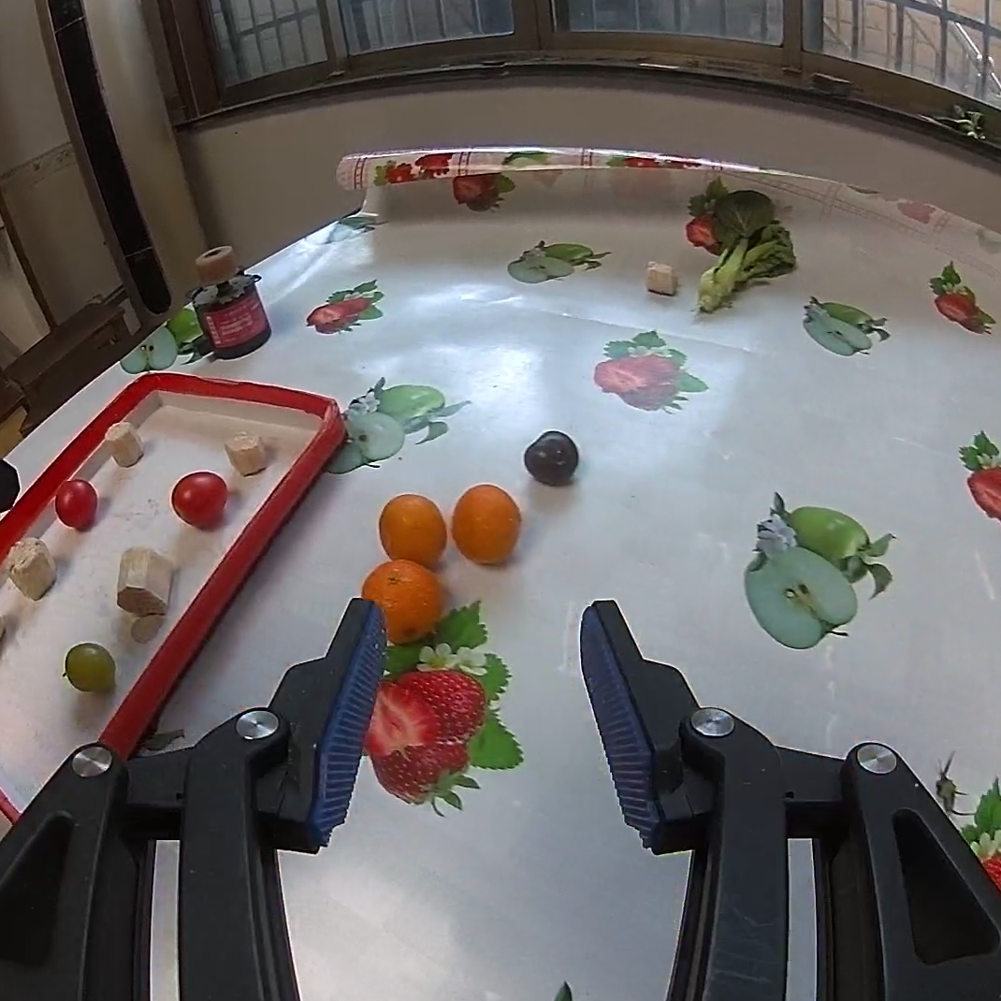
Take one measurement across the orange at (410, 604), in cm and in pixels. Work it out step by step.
Physical size ≈ 3.5 cm
Edges: (384, 563), (428, 632)
Apparent size = √((428 − 384)² + (632 − 563)²) = 82 px
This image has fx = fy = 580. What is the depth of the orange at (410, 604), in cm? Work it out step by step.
Depth = focal length × physical size / apparent size = 580 × 3.5 / 82 = 24.8 cm
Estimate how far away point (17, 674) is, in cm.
24.0
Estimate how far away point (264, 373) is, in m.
0.431
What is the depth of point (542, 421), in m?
0.346
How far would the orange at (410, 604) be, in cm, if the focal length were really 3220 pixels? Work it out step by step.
Depth = focal length × physical size / apparent size = 3220 × 3.5 / 82 = 137.4 cm
